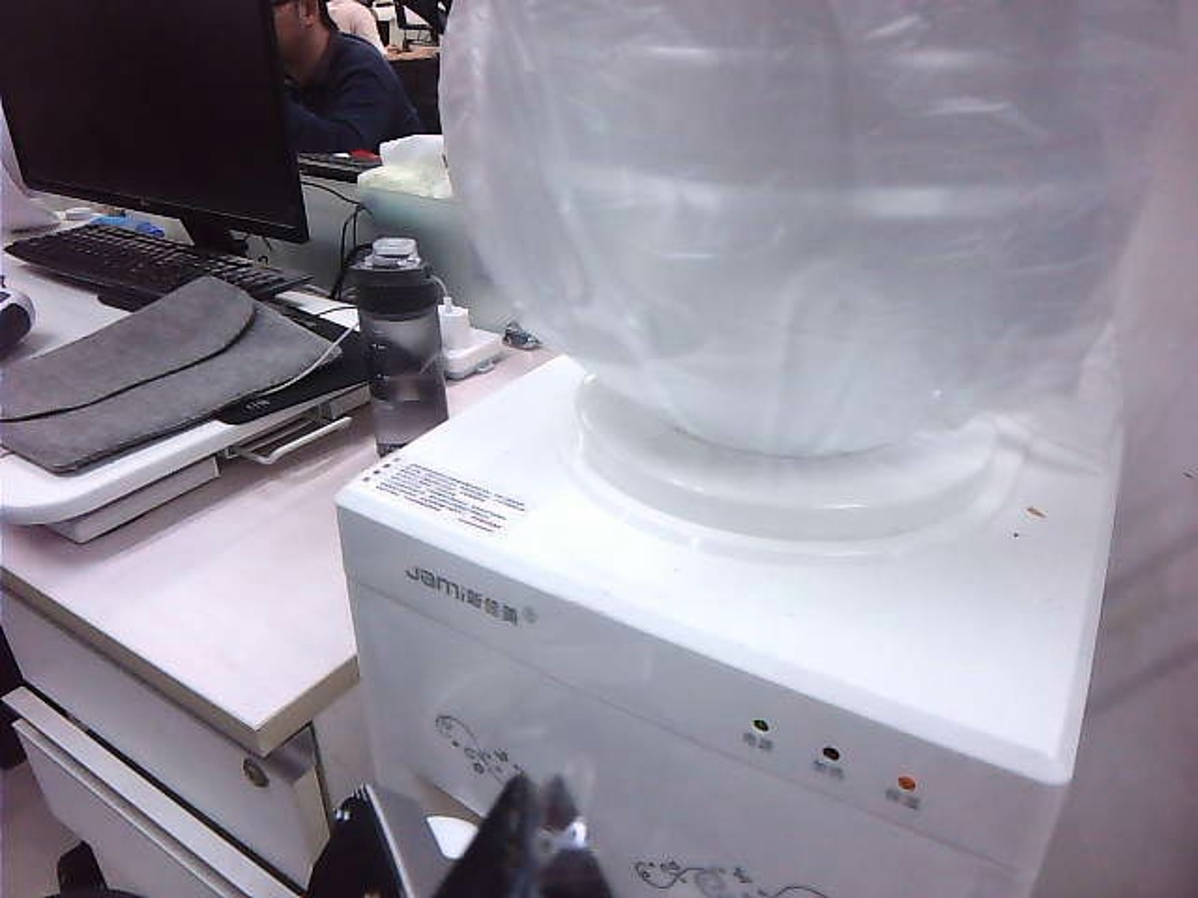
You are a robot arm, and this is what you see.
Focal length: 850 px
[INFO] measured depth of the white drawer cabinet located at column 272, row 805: 0.598 meters
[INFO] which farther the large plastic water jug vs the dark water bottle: the dark water bottle
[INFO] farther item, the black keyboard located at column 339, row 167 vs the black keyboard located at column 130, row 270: the black keyboard located at column 339, row 167
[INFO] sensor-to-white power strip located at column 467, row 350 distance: 1.001 meters
